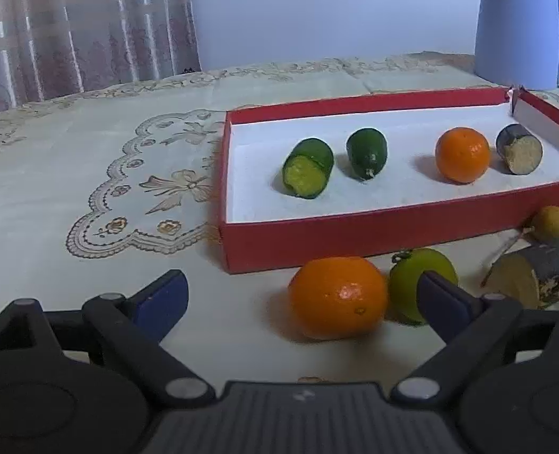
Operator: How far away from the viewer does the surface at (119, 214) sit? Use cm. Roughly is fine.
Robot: 29 centimetres
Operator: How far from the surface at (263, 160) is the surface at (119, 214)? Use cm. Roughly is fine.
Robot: 13 centimetres
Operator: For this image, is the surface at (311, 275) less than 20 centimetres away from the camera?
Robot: yes
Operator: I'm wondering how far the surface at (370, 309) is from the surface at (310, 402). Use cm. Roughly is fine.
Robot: 11 centimetres
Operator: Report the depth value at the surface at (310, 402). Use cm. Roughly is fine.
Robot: 6 centimetres
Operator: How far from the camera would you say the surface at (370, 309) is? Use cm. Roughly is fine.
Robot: 16 centimetres
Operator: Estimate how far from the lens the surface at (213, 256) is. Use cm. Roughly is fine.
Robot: 24 centimetres
